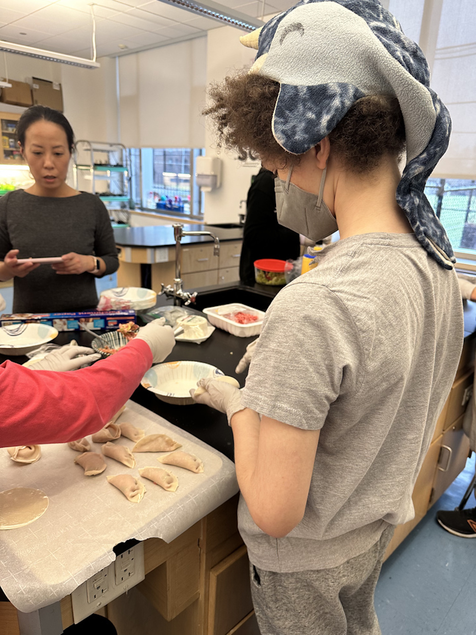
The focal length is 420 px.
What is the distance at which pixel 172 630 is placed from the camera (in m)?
1.09

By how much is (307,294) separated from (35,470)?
68 centimetres

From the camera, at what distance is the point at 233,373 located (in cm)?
135

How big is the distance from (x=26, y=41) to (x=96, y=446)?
6801 mm

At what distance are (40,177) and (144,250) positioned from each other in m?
1.82

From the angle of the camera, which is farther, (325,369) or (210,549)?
(210,549)

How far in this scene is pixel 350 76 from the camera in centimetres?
57

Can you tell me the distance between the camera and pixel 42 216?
185 centimetres

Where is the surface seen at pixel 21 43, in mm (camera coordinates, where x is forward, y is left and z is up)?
(5949, 3027, 3830)

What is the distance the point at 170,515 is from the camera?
0.77 meters

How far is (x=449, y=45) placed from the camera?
3.22 m

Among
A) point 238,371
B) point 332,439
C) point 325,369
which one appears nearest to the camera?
point 325,369

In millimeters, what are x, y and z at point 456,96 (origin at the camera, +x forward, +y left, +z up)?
(3268, -1679, 1701)

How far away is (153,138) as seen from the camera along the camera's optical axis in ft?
20.8

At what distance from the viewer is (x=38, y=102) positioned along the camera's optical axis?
6562 millimetres

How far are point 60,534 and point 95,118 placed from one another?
7590 mm

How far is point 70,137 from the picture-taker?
1844mm

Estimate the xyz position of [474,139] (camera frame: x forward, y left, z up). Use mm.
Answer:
(3260, -1811, 1366)

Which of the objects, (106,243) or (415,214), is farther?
(106,243)

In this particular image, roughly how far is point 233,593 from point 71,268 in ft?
4.39

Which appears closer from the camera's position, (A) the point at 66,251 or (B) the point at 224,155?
(A) the point at 66,251

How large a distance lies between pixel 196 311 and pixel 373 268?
4.53 feet

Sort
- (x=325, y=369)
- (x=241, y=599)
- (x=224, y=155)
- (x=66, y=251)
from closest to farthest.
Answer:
(x=325, y=369)
(x=241, y=599)
(x=66, y=251)
(x=224, y=155)
